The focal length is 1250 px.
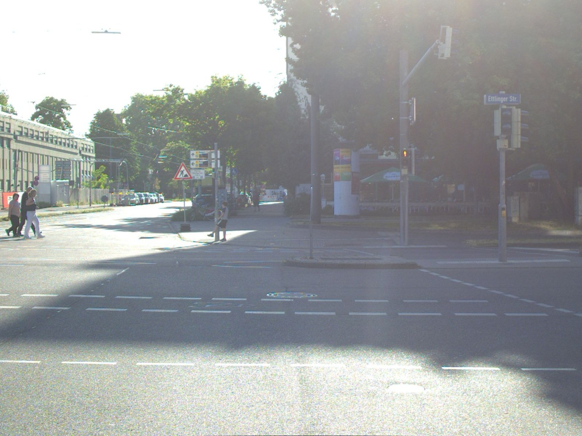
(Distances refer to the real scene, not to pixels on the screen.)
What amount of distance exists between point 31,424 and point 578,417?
391 cm

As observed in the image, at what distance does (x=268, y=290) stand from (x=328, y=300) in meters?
1.79

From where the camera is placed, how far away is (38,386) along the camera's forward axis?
33.0 feet

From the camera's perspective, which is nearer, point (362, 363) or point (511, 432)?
point (511, 432)

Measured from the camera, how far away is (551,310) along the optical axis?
56.1ft

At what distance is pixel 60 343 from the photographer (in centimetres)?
1292

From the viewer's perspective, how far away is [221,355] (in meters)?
12.1

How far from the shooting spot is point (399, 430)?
334 inches

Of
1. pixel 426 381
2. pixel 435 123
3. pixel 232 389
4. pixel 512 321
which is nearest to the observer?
pixel 232 389

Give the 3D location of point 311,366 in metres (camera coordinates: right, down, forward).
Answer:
(0.19, 1.37, 11.56)

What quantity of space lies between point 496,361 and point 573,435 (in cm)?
368

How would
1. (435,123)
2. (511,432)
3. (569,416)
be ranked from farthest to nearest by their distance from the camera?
(435,123) > (569,416) > (511,432)

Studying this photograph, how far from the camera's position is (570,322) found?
15701 mm

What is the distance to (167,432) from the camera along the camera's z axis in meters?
8.25

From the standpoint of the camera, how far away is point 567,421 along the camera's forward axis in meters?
9.03

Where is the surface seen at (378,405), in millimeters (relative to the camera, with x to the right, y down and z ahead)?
(667, 1421, 9487)

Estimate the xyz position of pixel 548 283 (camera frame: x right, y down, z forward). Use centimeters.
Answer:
(438, 110, 2117)

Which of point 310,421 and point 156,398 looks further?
point 156,398

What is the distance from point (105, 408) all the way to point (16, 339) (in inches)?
171

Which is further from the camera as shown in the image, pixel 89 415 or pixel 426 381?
pixel 426 381

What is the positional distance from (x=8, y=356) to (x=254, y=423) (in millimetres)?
4031

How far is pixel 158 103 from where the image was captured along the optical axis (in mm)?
78999

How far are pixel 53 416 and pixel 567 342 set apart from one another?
22.5 ft
